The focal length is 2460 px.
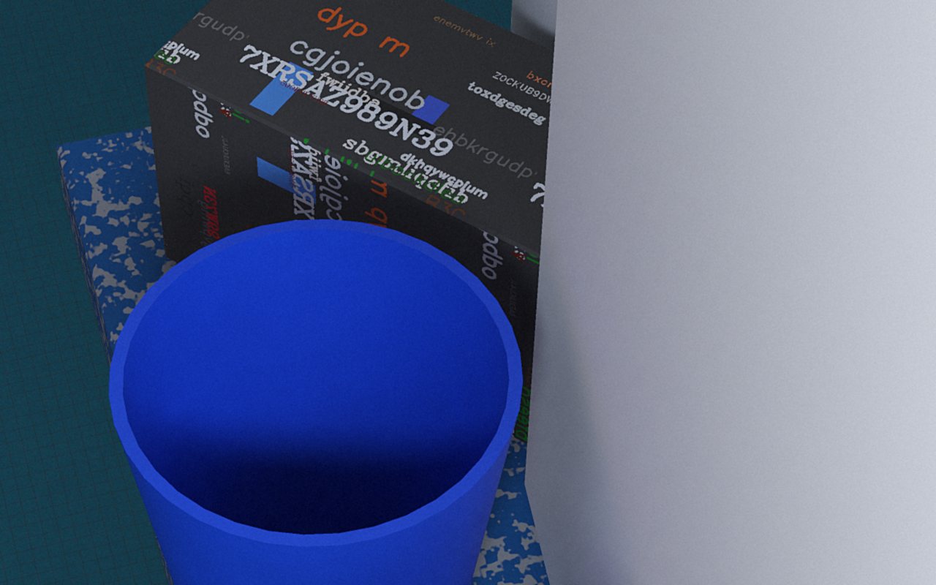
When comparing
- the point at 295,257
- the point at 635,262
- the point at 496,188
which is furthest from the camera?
the point at 496,188

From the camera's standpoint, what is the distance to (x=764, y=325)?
386mm

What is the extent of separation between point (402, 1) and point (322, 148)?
5.7 cm

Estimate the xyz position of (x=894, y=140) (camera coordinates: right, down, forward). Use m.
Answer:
(0.054, -0.019, 0.310)

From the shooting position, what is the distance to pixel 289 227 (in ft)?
1.867

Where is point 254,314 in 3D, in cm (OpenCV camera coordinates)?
(-5.0, 0.5, 58.2)

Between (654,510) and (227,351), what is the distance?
137 mm

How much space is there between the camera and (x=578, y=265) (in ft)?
1.762

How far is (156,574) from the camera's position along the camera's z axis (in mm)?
1499

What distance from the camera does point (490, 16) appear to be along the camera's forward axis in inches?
71.47

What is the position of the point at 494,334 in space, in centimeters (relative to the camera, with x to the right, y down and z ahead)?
(0.6, 0.9, 55.4)

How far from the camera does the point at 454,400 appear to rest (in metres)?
0.584

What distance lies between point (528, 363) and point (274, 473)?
0.072 m

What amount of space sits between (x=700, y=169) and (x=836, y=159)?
0.079 meters

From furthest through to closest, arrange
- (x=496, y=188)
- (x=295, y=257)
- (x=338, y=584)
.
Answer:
1. (x=496, y=188)
2. (x=295, y=257)
3. (x=338, y=584)

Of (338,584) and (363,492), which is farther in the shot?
(363,492)

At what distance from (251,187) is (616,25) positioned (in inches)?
8.23

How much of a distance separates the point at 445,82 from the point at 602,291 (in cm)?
14.3

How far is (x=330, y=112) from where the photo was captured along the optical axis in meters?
0.634

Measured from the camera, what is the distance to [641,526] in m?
0.505

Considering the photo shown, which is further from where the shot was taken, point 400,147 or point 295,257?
point 400,147

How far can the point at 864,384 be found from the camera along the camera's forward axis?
33.7cm
